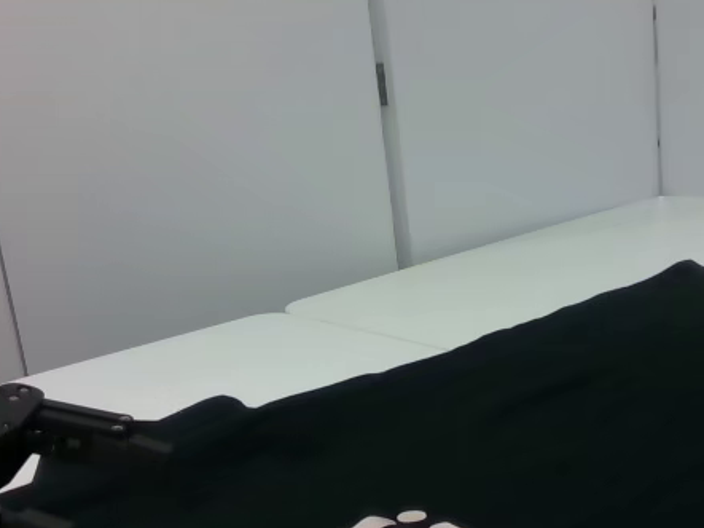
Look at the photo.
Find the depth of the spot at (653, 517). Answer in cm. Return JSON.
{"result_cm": 42}

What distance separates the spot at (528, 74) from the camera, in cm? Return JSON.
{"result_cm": 111}

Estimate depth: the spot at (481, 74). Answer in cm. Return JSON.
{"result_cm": 107}

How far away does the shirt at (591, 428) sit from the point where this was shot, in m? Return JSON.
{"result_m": 0.53}

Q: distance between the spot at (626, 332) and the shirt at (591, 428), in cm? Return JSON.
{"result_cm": 18}

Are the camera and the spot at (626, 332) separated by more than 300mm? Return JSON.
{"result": true}

